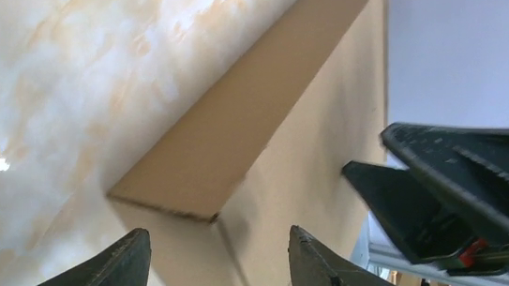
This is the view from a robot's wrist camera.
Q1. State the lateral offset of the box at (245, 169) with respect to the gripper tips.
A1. For the box at (245, 169): 1.1 cm to the right.

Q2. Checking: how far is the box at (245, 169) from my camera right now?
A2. That's 14.8 cm.

